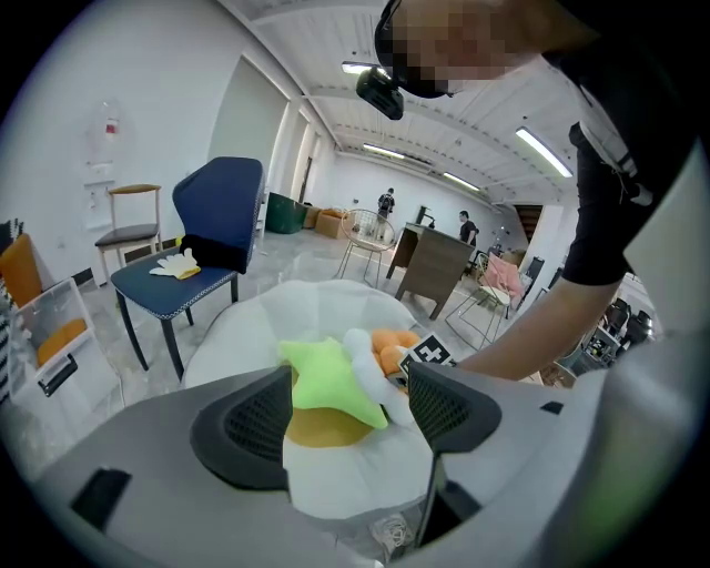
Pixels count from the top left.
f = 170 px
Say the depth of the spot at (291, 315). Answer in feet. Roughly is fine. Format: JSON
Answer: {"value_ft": 2}
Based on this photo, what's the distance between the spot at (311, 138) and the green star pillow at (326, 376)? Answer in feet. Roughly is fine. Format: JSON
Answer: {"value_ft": 16}
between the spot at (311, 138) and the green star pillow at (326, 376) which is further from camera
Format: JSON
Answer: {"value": "spot at (311, 138)"}
